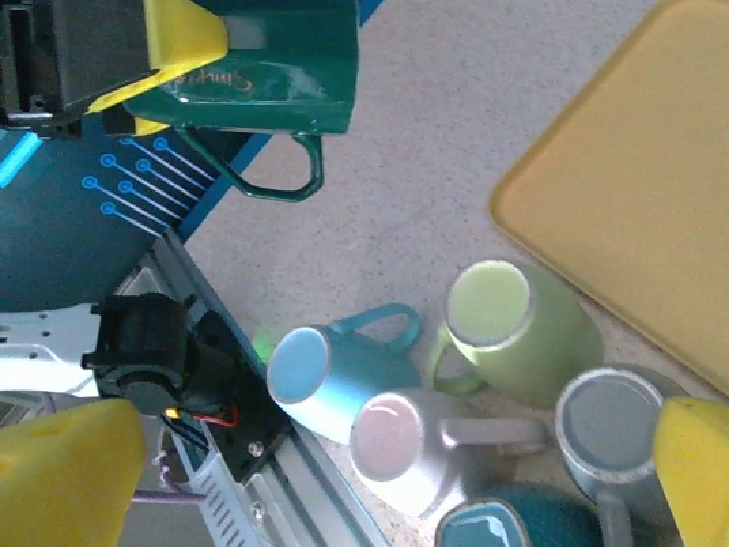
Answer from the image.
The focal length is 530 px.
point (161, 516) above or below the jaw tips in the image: Below
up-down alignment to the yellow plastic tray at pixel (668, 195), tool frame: 7.6 cm down
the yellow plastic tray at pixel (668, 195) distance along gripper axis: 28.9 cm
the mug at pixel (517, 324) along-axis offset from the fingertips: 17.3 cm
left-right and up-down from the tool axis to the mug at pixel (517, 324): 6.9 cm right / 10.6 cm down
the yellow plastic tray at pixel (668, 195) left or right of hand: Right
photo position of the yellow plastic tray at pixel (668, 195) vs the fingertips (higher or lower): Higher
